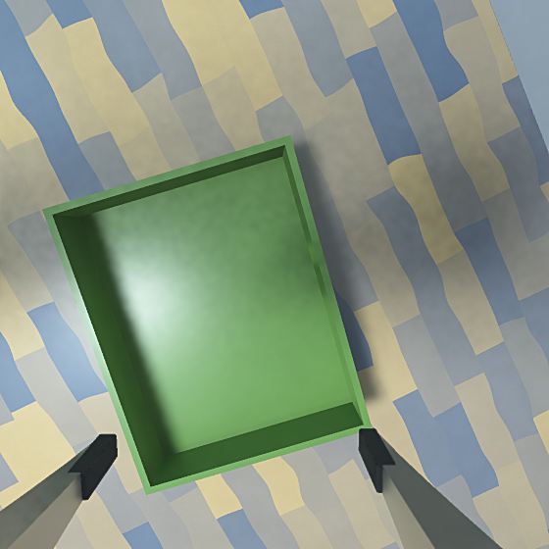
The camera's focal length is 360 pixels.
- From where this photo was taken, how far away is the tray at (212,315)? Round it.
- The range from the camera to the tray at (212,315) is 26 cm.
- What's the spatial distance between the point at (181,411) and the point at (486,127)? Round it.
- As the crow flies, the point at (181,411) to the point at (486,127) is 30 cm.
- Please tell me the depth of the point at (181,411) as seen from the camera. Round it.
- Relative to the camera, the point at (181,411) sits at a depth of 27 cm.
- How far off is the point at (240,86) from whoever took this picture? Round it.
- In this image, the depth of the point at (240,86) is roughly 25 cm.
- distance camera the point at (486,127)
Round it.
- From the lens, the point at (486,127) is about 26 cm away.
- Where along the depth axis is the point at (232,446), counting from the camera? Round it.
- As far as I can tell, the point at (232,446) is 26 cm from the camera.
